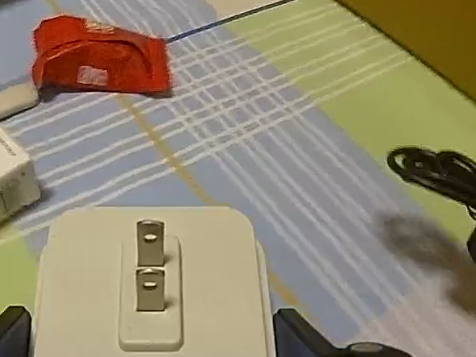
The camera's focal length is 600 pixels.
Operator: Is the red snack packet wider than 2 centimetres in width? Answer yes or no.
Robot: Yes
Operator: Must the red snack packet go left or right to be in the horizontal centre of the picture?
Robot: Right
